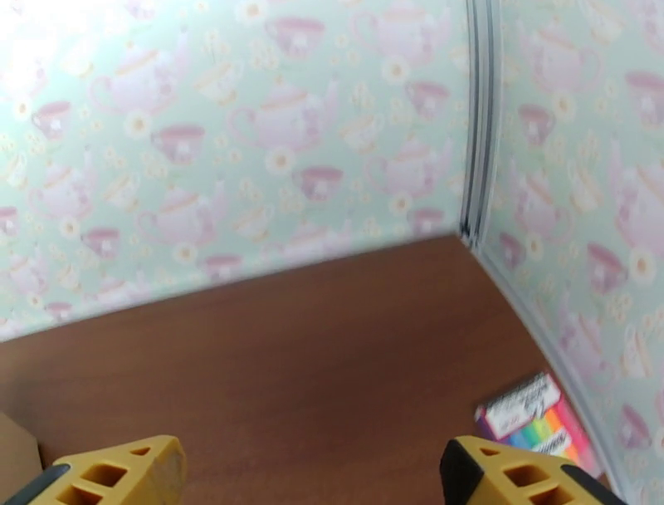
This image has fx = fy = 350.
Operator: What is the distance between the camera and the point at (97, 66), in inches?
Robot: 11.3 in
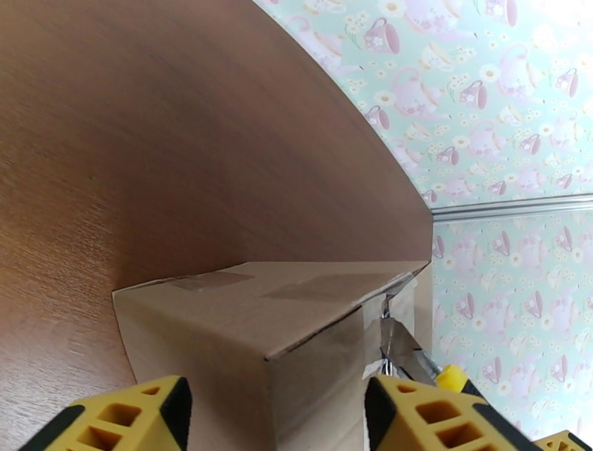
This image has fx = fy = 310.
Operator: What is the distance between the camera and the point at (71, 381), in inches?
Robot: 6.2 in
